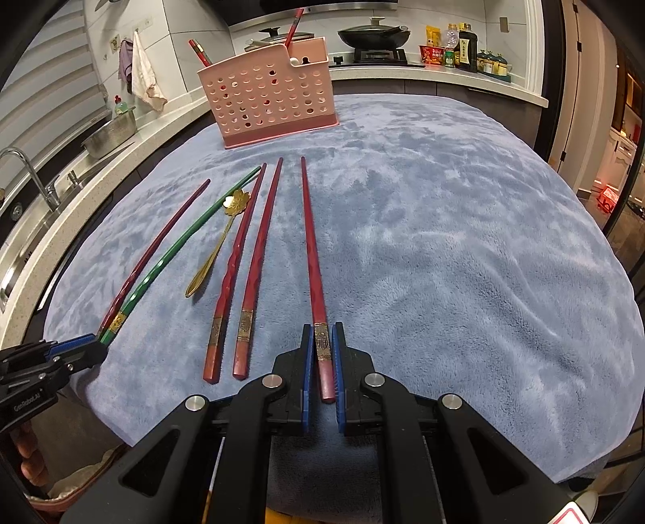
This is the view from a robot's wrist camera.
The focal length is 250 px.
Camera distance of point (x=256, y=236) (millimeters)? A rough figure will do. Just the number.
184
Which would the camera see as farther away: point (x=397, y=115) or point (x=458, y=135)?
point (x=397, y=115)
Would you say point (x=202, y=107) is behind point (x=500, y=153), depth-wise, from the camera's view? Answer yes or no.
yes
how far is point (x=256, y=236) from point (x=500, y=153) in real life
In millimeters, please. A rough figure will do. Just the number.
284
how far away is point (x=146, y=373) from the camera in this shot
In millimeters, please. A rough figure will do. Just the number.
121
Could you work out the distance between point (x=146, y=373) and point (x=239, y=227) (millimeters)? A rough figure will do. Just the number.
132
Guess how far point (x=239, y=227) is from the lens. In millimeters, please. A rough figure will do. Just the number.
193
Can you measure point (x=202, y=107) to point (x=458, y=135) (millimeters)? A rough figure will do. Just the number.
783
